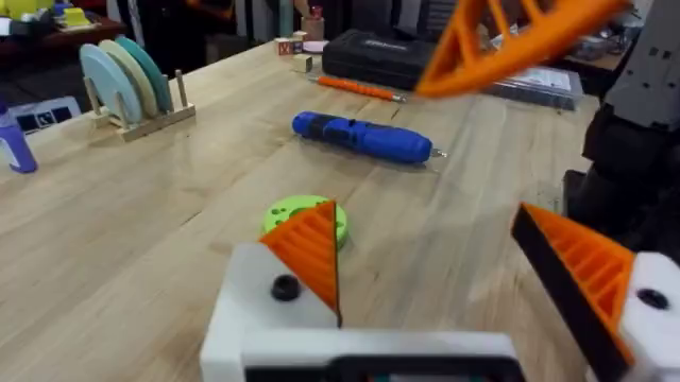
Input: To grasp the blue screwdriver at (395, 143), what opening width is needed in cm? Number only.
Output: 4.3
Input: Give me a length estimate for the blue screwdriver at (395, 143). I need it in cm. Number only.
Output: 23.4
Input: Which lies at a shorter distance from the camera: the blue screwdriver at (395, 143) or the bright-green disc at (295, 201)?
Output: bright-green disc
